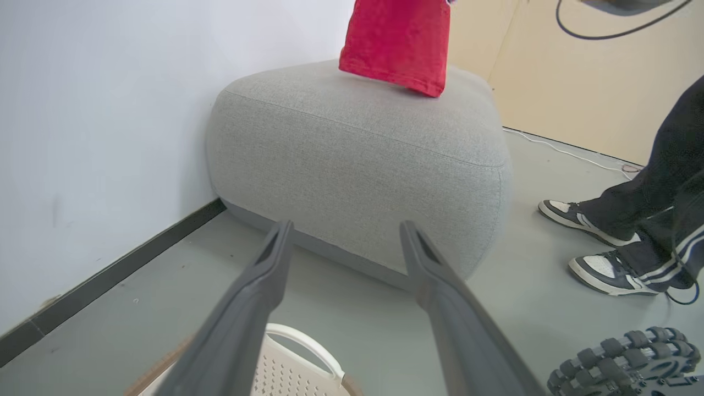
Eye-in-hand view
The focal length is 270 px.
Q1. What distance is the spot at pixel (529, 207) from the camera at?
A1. roughly 1005 mm

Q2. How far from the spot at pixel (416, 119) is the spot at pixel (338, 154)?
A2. roughly 129 mm

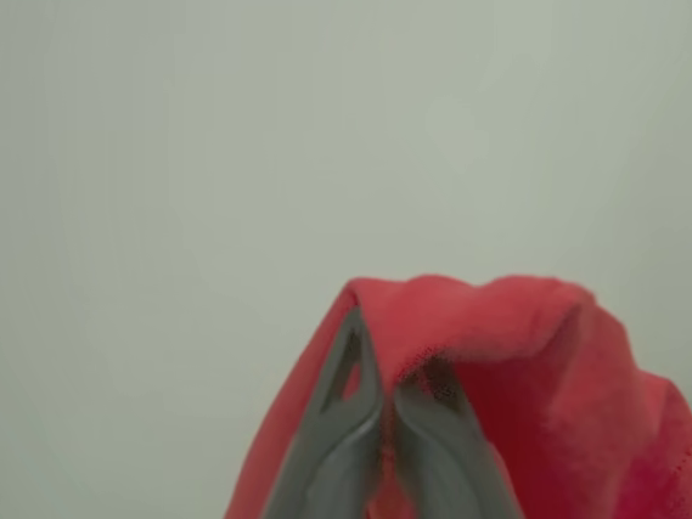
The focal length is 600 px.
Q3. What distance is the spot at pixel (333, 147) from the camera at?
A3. roughly 539 mm

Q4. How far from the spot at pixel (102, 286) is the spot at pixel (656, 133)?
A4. roughly 627 mm

